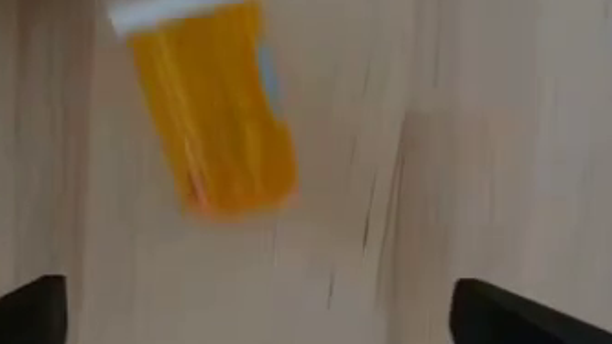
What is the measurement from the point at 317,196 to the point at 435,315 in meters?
0.061

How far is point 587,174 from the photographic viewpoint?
0.221 metres

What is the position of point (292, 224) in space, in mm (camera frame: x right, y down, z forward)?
(-5, 19, 213)

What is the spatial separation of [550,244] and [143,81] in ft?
0.503

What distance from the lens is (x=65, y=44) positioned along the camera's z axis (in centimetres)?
20.1

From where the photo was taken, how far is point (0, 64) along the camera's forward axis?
19.9 centimetres

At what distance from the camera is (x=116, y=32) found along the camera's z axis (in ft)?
0.663

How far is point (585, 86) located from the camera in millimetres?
219

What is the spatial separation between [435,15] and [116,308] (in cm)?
15.2

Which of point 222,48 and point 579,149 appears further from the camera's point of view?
point 579,149

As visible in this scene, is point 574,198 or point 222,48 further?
point 574,198

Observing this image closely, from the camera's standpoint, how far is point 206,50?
0.193m

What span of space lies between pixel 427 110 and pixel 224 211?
7.8 centimetres

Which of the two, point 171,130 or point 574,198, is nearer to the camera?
point 171,130

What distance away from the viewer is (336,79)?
211mm

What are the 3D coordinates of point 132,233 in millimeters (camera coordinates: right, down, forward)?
(-63, 22, 207)

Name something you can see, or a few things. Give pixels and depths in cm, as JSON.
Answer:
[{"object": "orange medicine bottle", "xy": [206, 90], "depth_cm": 19.4}]

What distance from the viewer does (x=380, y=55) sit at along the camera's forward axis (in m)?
0.212
